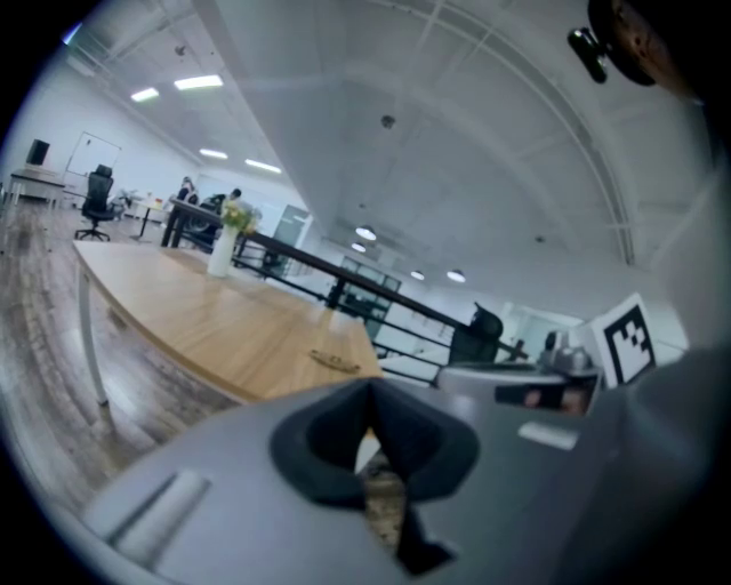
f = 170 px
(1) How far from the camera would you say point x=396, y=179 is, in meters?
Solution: 3.476 meters
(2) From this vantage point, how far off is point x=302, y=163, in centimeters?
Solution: 241.5 centimeters
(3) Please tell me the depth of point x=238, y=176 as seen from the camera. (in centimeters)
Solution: 409.5 centimeters
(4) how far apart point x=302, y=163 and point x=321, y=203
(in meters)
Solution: 1.784 meters
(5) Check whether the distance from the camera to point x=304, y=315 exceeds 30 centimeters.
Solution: Yep
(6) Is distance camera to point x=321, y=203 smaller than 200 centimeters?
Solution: Nope
